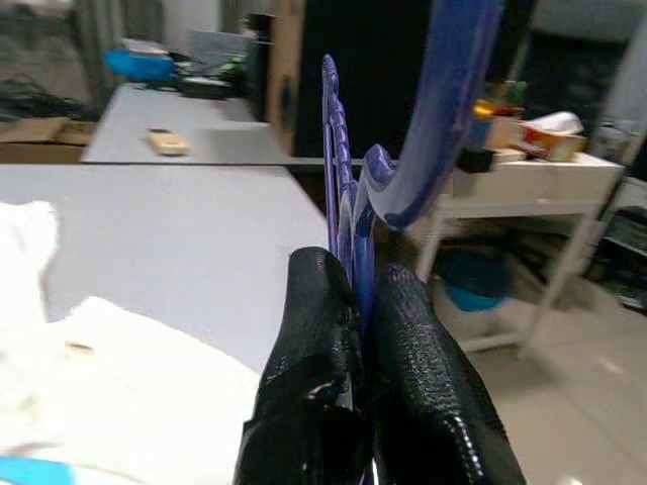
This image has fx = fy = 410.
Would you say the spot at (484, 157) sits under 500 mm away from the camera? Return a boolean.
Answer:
False
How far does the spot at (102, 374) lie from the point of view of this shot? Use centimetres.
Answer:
Approximately 29.2 cm.
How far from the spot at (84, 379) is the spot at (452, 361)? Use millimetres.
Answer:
Roughly 303 mm in a straight line.
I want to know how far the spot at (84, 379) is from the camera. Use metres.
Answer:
0.286 m or so.
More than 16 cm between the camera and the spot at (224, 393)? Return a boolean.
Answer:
True
